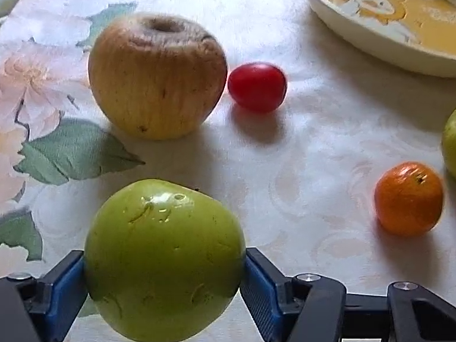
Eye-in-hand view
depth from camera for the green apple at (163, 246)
About 0.120 m from the camera.
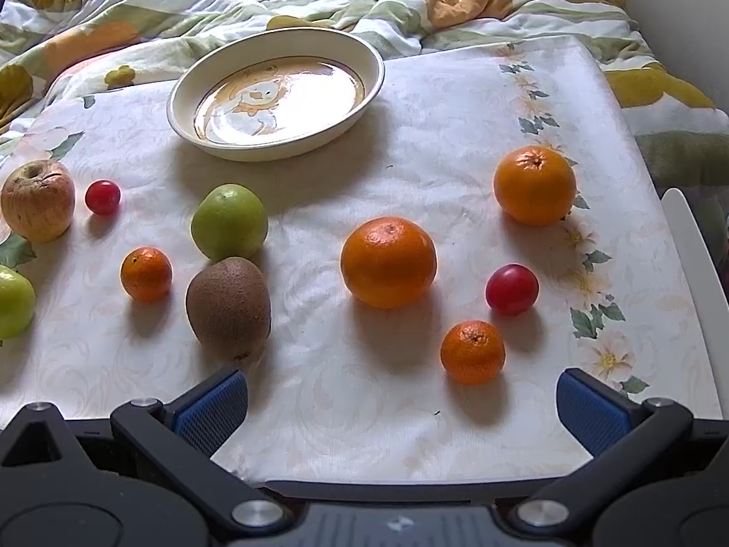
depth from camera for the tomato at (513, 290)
About 0.276 m from the camera.
